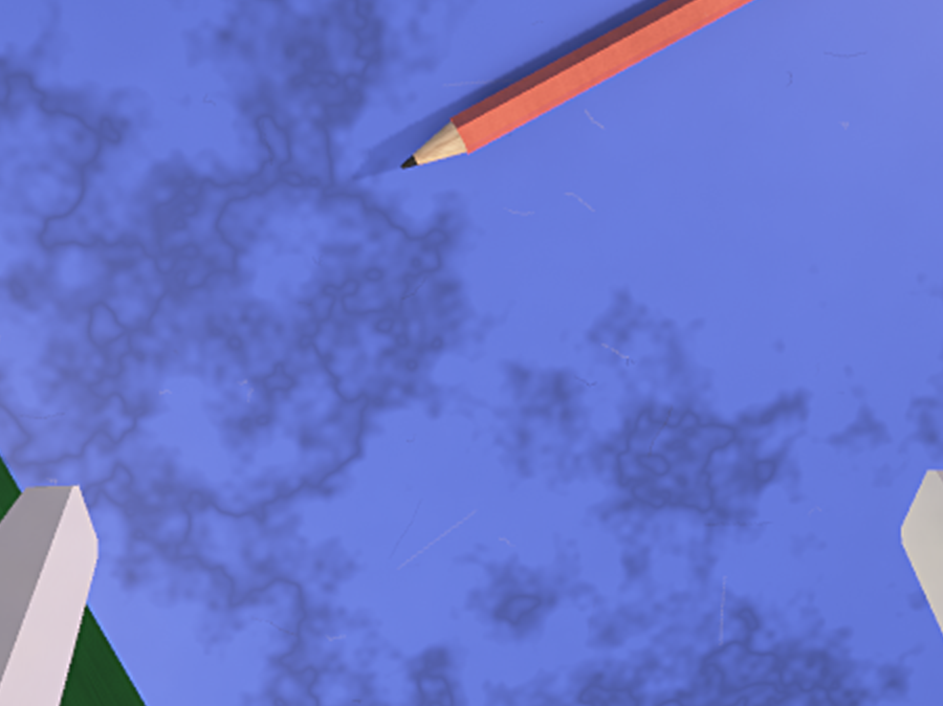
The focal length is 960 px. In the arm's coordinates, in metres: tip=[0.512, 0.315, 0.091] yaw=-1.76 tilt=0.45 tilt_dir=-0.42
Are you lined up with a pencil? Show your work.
Pencil: at (669, 21)
Spot straight below the gripper: (393, 252)
Error right in the image ≈ 0.072 m
Error up in the image ≈ 0.060 m
Image right, in the arm's axes = (cos(yaw), sin(yaw)) = (cos(-1.76), sin(-1.76)) = (-0.188, -0.982)
Image up, in the arm's axes = (-sin(yaw), cos(yaw)) = (0.982, -0.188)
Move = error right × image right + error up × image up = 0.072 × (-0.188, -0.982) + 0.060 × (0.982, -0.188) = (0.045, -0.082) m
New position = tip + move = (0.512, 0.315) + (0.045, -0.082) = (0.557, 0.233) m
Distance to move = √(0.045² + (-0.082)²) = 0.094 m
Lined up (within 0.02 m)? 0.094 ≥ 0.02, so no
